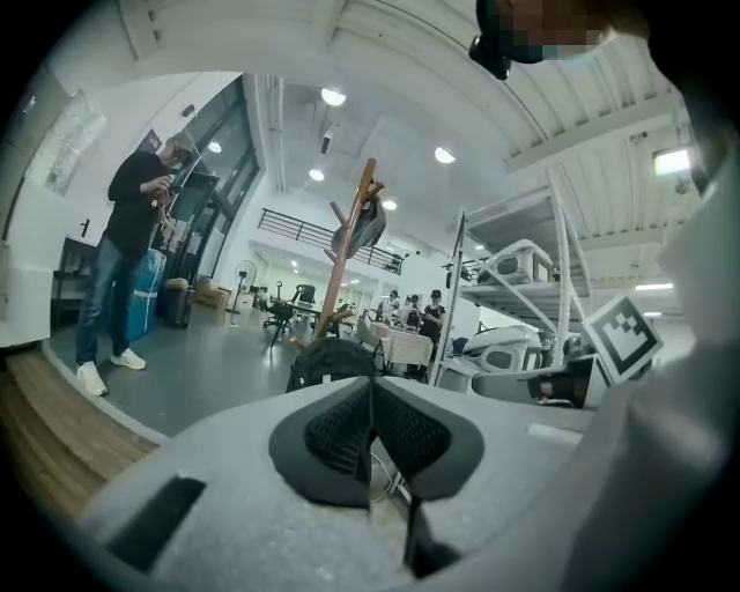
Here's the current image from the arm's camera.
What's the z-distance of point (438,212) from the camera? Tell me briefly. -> Point (438,212) appears at a camera distance of 5.49m.
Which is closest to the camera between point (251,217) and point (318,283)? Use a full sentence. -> Between point (251,217) and point (318,283), the lens is nearest to point (251,217).
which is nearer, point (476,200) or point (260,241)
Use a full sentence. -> Between point (260,241) and point (476,200), the nearer to the camera turns out to be point (476,200).
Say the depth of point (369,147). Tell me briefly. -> The picture puts point (369,147) at a depth of 3.83m.
